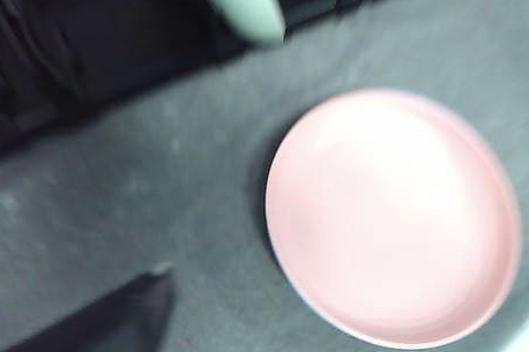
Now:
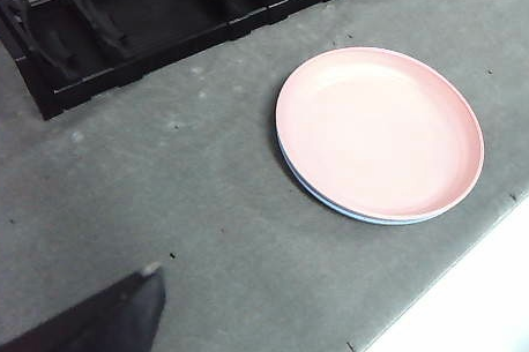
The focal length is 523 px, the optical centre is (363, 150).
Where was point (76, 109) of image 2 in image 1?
[11, 162]
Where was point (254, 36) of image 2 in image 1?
[248, 63]
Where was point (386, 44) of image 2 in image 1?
[409, 81]
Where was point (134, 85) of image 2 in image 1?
[88, 130]
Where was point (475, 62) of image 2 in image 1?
[513, 110]
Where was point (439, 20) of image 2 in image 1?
[475, 49]
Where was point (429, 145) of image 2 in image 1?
[450, 226]
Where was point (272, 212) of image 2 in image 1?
[251, 315]
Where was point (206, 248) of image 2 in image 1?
out of view
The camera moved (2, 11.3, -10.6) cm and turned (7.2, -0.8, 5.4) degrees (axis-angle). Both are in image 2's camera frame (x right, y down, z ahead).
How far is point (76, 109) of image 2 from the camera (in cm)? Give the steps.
Same point in image 1: (11, 162)
Lens distortion: small
With the camera's turn undone = (11, 162) rotated by (-7.2, 0.8, -5.4) degrees = (22, 261)
Shift in y = 261 - 109 = 152 px
Pixels from centre = 261 - 150 = 111 px
Depth = (focal length * move down - pixels from centre * move ahead) / shift = (523 * 11.3 - 111 * (-10.6)) / 152 = (5909.9 - (-1176.6)) / 152 = 7086.5 / 152 = 46.6 cm
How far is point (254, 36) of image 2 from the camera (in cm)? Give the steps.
Same point in image 1: (248, 63)
Lens distortion: small
With the camera's turn undone = (248, 63) rotated by (-7.2, 0.8, -5.4) degrees = (252, 140)
Shift in y = 140 - 36 = 104 px
Pixels from centre = 140 - 150 = -10 px
Depth = (focal length * move down - pixels from centre * move ahead) / shift = (523 * 11.3 - (-10) * (-10.6)) / 104 = (5909.9 - 106) / 104 = 5803.9 / 104 = 55.8 cm
